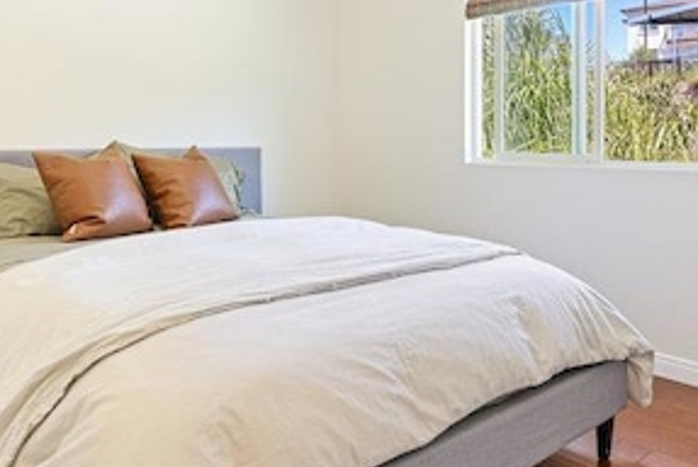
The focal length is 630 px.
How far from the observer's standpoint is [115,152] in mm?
2882

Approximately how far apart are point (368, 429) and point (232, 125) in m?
2.65

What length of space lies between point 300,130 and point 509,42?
55.8 inches

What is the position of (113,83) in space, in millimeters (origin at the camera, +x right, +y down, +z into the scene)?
(-1219, -784, 3143)

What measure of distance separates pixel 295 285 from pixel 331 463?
0.47m

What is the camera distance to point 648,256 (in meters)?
2.82

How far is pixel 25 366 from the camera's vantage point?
4.69ft

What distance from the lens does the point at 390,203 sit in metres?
3.94

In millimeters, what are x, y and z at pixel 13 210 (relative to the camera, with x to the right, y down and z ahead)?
(-1376, -110, 2564)

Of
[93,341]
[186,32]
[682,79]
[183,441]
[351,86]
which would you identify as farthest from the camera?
[351,86]

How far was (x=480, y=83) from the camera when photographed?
3.47 m

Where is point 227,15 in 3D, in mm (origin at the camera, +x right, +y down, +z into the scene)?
(-722, -1300, 3560)

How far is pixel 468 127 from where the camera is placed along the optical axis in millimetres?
3488

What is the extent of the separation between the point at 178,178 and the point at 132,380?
67.8 inches

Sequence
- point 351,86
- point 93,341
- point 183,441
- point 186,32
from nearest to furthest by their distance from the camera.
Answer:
point 183,441 < point 93,341 < point 186,32 < point 351,86

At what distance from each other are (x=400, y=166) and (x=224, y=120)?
1092mm

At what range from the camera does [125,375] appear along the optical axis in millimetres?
1221

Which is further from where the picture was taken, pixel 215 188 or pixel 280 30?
pixel 280 30

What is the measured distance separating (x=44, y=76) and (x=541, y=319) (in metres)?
2.48

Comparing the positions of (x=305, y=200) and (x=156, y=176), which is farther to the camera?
(x=305, y=200)

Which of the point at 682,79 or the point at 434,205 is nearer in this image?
the point at 682,79

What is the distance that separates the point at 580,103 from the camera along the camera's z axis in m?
3.07

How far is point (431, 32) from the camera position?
3557mm
